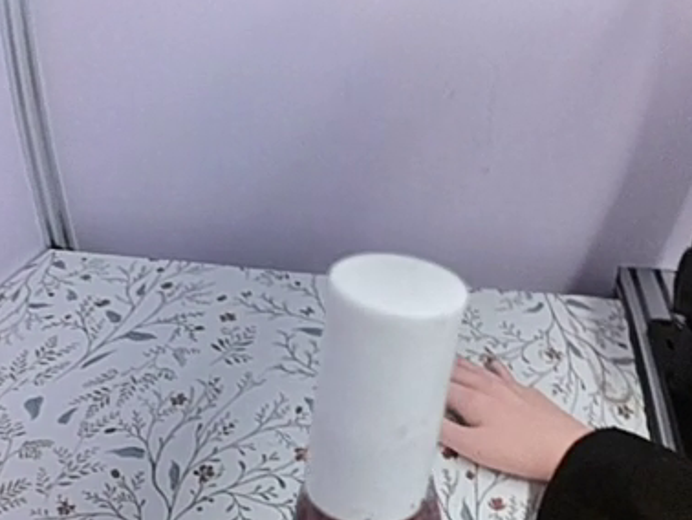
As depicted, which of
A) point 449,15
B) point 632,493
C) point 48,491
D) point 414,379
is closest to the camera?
point 414,379

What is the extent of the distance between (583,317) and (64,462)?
480 millimetres

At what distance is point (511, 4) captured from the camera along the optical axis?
55.8 cm

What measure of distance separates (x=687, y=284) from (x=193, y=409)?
0.392 metres

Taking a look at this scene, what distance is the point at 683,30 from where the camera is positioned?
0.525 meters

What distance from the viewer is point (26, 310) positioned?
633mm

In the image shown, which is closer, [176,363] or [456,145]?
[176,363]

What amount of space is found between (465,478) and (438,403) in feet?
1.223

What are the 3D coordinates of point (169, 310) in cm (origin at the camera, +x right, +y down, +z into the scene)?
(-18.1, 5.2, 62.2)

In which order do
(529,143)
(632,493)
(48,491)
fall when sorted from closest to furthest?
(632,493) → (48,491) → (529,143)

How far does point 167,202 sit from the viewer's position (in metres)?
0.755

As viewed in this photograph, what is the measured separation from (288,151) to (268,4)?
163mm

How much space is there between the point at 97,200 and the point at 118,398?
0.367m

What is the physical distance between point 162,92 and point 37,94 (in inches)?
7.52

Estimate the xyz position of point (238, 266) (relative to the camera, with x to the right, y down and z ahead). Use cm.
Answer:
(-13.3, 0.8, 76.8)

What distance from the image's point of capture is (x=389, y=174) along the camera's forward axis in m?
0.669

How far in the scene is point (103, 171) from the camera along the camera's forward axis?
757 mm

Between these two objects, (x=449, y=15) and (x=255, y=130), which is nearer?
(x=449, y=15)

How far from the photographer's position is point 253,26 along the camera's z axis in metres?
0.628

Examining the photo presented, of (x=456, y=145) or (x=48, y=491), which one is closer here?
(x=48, y=491)

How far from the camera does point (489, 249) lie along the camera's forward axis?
2.228 ft

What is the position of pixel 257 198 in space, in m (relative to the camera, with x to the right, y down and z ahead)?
(-0.103, -0.071, 0.721)

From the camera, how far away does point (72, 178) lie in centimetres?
77.6
